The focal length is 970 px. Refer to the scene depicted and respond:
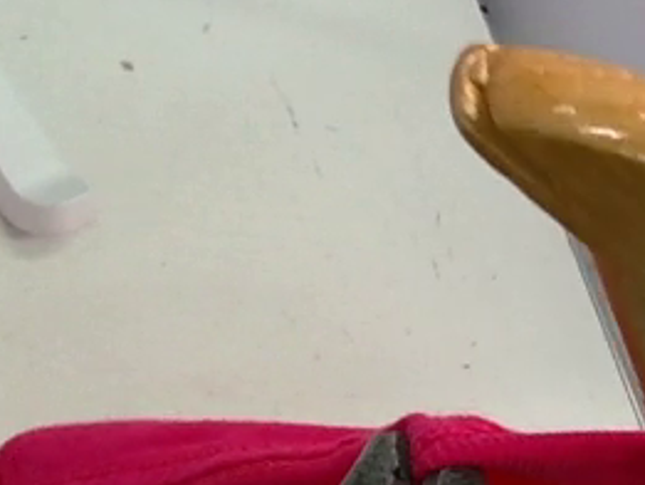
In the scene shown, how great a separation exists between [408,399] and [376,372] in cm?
2.7

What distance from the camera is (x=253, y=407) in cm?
48.6

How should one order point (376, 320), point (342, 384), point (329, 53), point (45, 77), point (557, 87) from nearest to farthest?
point (557, 87) < point (45, 77) < point (342, 384) < point (376, 320) < point (329, 53)

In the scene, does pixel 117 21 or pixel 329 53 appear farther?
pixel 329 53

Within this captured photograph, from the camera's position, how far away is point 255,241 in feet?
1.770

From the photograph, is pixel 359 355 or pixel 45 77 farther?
pixel 359 355

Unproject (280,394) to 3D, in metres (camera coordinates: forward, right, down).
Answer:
(0.501, -0.021, 0.078)

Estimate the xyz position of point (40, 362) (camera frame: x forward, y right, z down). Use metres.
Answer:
(0.422, -0.116, 0.051)

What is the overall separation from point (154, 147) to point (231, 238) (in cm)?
6.0

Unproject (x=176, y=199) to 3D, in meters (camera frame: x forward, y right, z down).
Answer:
(0.516, -0.073, -0.021)

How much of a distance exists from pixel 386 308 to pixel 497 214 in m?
0.174

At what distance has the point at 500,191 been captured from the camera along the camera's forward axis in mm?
740

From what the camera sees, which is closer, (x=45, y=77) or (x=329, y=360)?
(x=45, y=77)

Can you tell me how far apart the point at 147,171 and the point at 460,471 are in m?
0.407

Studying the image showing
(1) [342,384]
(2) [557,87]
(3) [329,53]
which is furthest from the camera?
(3) [329,53]

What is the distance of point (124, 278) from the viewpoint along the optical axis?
0.471 m

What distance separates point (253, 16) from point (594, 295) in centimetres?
34.5

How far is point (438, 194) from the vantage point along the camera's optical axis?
2.235 ft

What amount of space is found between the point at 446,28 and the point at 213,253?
1.192ft

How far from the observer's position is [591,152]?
88 millimetres

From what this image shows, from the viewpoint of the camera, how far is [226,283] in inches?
20.14

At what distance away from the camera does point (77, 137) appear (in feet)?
1.616

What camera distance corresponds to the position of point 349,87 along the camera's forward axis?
26.11 inches
